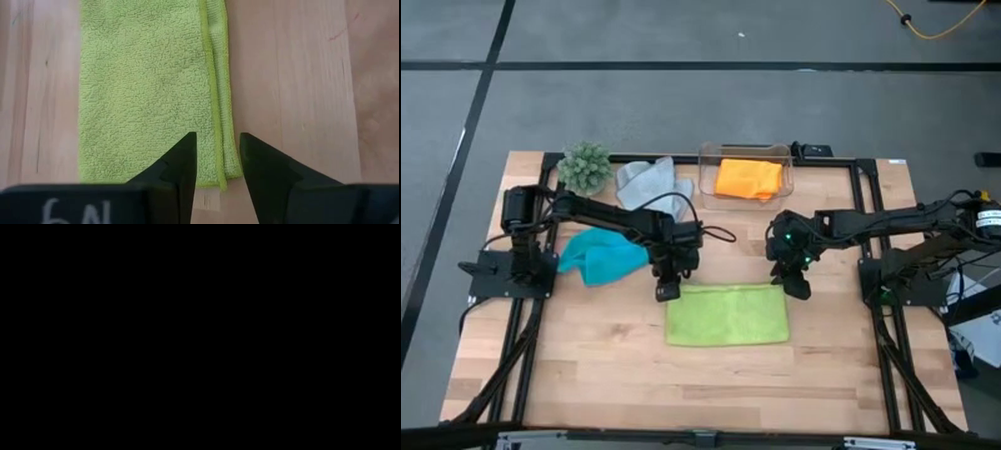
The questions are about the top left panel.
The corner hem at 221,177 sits 5.5 cm from the gripper's fingertips.
